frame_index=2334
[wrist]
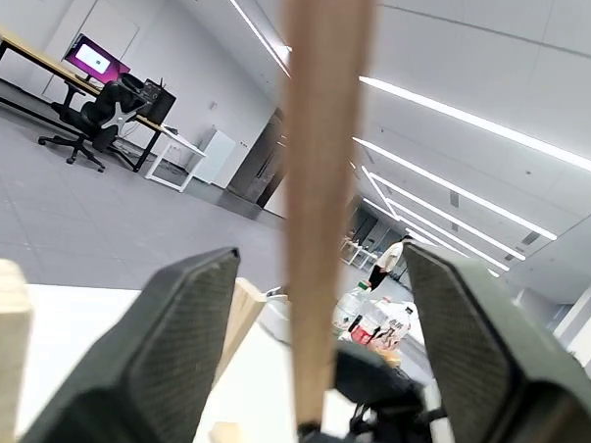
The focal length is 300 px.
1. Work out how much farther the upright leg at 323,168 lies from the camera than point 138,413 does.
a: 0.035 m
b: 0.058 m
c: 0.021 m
c: 0.021 m
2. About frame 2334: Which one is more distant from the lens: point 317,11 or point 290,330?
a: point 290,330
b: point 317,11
a: point 290,330
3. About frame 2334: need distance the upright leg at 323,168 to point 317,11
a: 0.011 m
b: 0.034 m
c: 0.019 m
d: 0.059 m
b: 0.034 m
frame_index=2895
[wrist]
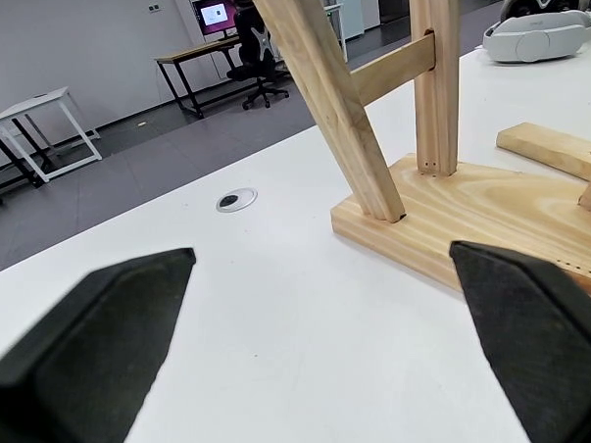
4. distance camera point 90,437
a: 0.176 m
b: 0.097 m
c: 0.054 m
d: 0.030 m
c: 0.054 m
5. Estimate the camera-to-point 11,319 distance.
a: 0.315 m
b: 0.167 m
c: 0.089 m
a: 0.315 m
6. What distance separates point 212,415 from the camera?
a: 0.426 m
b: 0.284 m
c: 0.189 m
c: 0.189 m
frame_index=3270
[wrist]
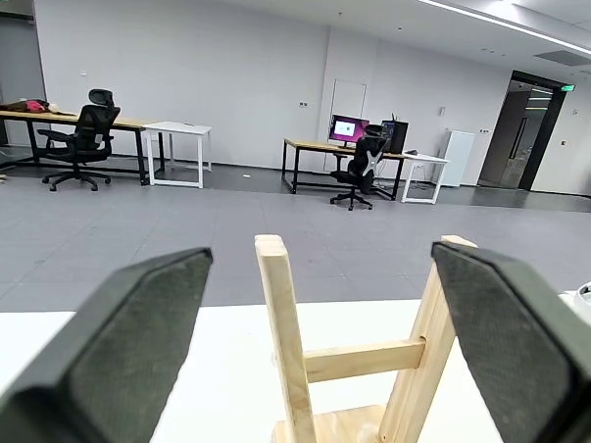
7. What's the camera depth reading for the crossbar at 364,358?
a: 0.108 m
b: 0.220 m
b: 0.220 m
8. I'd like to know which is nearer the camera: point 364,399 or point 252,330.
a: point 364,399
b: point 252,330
a: point 364,399
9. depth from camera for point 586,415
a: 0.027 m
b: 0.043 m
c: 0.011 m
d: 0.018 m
b: 0.043 m
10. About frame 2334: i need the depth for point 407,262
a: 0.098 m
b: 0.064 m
a: 0.098 m
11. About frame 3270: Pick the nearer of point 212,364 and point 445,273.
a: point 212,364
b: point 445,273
b: point 445,273
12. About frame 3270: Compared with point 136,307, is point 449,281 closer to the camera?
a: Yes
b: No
b: No
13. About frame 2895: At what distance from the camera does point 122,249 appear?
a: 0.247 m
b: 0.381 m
b: 0.381 m
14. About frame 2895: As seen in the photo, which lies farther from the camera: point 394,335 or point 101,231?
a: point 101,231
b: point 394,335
a: point 101,231
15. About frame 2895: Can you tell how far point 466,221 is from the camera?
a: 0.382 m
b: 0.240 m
b: 0.240 m
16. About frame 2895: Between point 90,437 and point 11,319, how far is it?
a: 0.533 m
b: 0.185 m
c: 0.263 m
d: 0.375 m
d: 0.375 m
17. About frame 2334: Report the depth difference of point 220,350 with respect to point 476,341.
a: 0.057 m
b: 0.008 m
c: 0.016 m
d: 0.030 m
d: 0.030 m
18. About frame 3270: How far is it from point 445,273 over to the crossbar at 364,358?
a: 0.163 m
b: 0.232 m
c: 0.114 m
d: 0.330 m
a: 0.163 m
